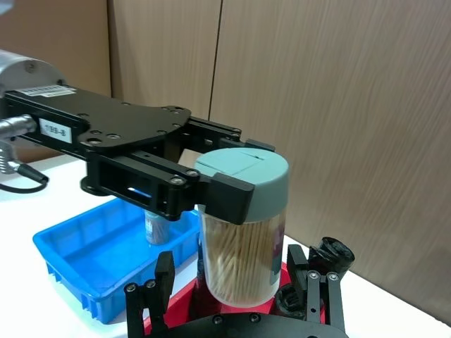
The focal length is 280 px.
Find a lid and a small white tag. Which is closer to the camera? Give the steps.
Lid: pixel (258, 167), depth ≈ 13.7 cm
Small white tag: pixel (49, 91), depth ≈ 17.1 cm
Compare the depths: 13.7 < 17.1
Answer: lid
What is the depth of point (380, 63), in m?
0.431
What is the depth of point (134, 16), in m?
0.727
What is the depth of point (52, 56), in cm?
71.3
